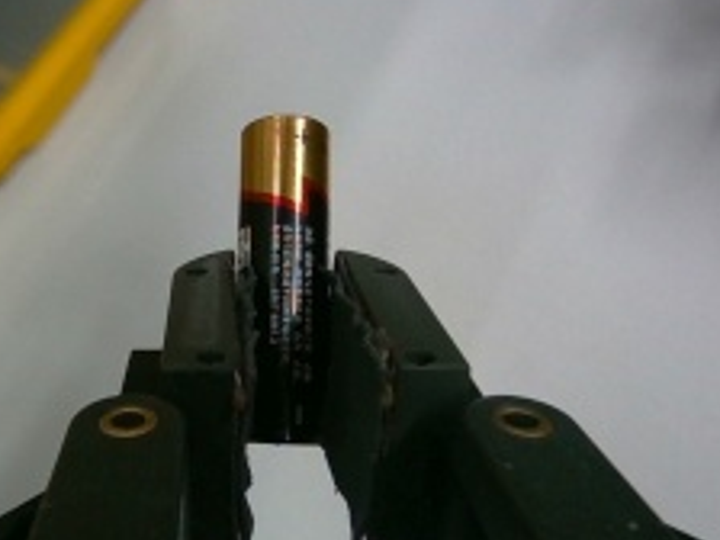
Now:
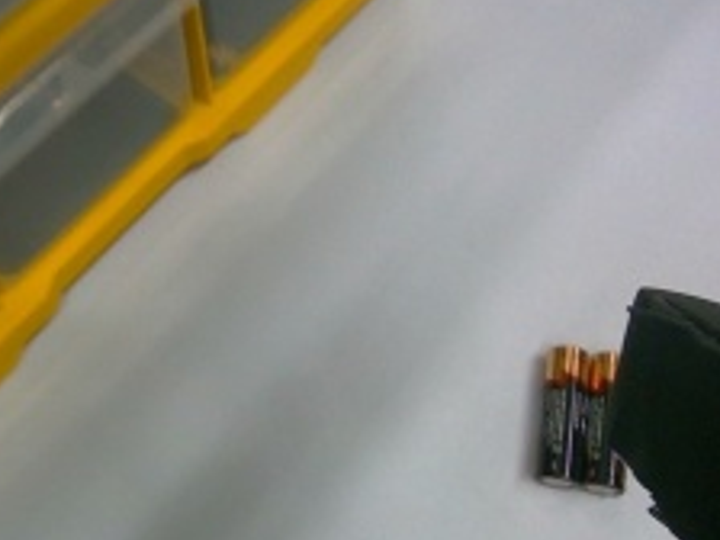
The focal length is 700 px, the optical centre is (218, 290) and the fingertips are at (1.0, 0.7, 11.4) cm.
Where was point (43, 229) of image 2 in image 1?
out of view
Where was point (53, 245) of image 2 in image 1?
out of view
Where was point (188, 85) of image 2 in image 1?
out of view
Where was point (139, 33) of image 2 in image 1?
out of view
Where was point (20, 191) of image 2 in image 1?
out of view
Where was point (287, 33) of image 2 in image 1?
[59, 45]
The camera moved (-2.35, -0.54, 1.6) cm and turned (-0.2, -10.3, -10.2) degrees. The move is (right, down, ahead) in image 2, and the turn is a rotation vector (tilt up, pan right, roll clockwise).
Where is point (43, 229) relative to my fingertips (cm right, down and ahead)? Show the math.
Same point in image 1: out of view, so can't triangulate
Estimated depth: about 25.9 cm
Right of the camera = (x - centre x) * depth / focal length = (43 - 218) * 25.9 / 700 = -6.5 cm
Down from the camera = (y - centre y) * depth / focal length = (229 - 290) * 25.9 / 700 = -2.3 cm
From the fingertips = (right, down, depth) - fingertips = (-6.5, -2.3, 25.9) - (1.0, 0.7, 11.4) = (-7.5, -3.0, 14.5) cm
If I closed now, would that point be between the fingertips? no
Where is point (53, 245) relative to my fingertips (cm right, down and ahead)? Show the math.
Same point in image 1: out of view, so can't triangulate
Estimated depth: about 27.0 cm
Right of the camera = (x - centre x) * depth / focal length = (53 - 218) * 27.0 / 700 = -6.4 cm
Down from the camera = (y - centre y) * depth / focal length = (245 - 290) * 27.0 / 700 = -1.7 cm
From the fingertips = (right, down, depth) - fingertips = (-6.4, -1.7, 27.0) - (1.0, 0.7, 11.4) = (-7.4, -2.4, 15.6) cm
If I closed now, would that point be between the fingertips? no
